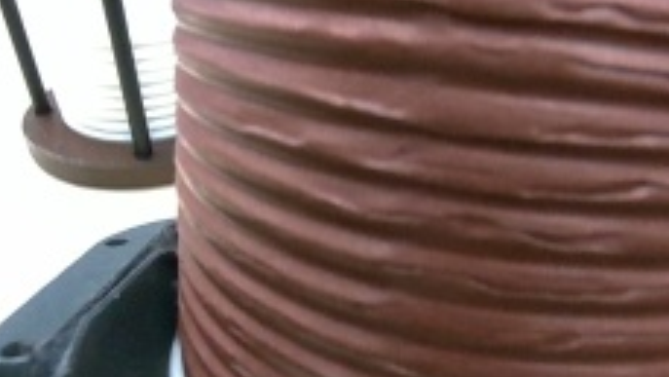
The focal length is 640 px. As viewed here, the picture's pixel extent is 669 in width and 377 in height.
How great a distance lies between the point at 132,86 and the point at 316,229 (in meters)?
0.207

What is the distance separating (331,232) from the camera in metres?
0.054

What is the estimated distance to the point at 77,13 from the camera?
24.4 cm

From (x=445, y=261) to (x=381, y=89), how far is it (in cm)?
1.5

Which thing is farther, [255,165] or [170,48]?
[170,48]

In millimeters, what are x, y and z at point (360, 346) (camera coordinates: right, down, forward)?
(2, 14, 55)

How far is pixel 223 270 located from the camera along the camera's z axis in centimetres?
6.3

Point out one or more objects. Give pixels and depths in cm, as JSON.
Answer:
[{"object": "cup", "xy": [503, 203], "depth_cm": 4.8}]

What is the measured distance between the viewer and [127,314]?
3.11 inches

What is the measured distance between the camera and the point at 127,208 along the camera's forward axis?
0.837 ft

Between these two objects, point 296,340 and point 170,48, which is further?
point 170,48

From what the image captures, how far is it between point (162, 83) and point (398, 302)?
224mm

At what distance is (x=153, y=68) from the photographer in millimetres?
254

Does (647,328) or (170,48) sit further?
(170,48)

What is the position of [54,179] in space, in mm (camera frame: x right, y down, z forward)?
(-113, -3, 273)

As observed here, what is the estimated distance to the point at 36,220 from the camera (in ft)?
0.820

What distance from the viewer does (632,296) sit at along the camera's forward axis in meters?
0.050
